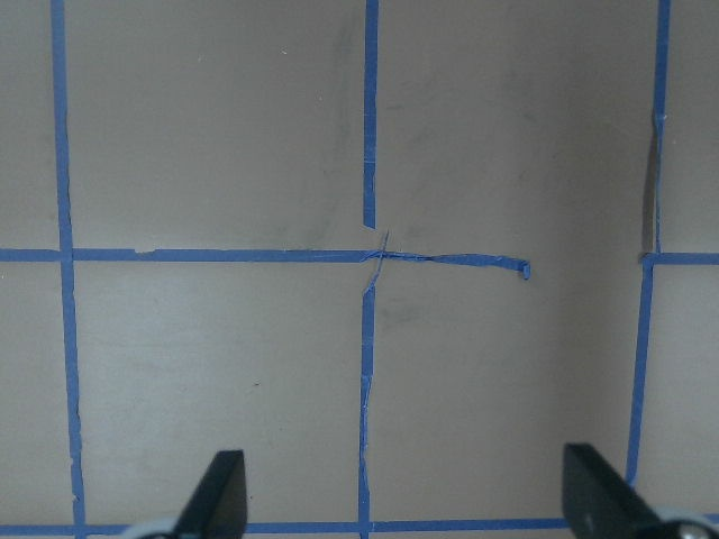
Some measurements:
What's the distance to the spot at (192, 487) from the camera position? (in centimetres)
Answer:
45.0 centimetres.
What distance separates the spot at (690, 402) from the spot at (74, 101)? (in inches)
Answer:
22.7 inches.
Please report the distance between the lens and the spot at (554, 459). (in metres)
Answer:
0.462 metres.
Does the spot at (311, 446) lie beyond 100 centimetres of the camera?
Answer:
No.
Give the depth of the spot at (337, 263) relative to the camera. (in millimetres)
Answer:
432 millimetres.
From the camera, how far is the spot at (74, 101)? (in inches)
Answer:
16.0 inches.
